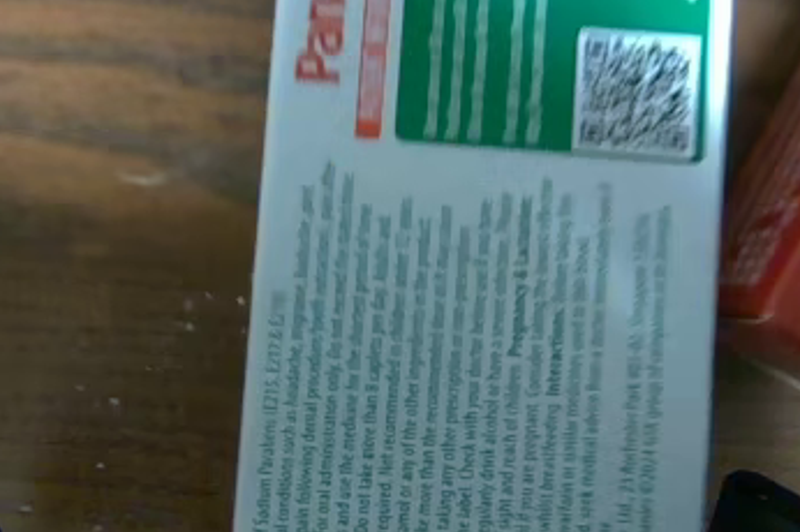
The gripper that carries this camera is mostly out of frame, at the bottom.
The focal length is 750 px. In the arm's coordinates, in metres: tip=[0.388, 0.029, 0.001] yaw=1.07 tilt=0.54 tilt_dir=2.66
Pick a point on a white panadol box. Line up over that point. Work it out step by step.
White panadol box: pixel (477, 401)
Spot straight below the gripper: (329, 518)
Offset right in the picture ≈ 0.016 m
Offset up in the picture ≈ 0.017 m
Picture right, in the arm's axes = (cos(yaw), sin(yaw)) = (cos(1.07), sin(1.07)) = (0.480, 0.877)
Picture up, in the arm's axes = (-sin(yaw), cos(yaw)) = (-0.877, 0.480)
Move = offset right × picture right + offset up × picture up = 0.016 × (0.480, 0.877) + 0.017 × (-0.877, 0.480) = (-0.007, 0.022) m
New position = tip + move = (0.388, 0.029) + (-0.007, 0.022) = (0.381, 0.051) m
Length of the move = √((-0.007)² + 0.022²) = 0.023 m
Lined up before the move (within 0.02 m)? 0.023 ≥ 0.02, so no
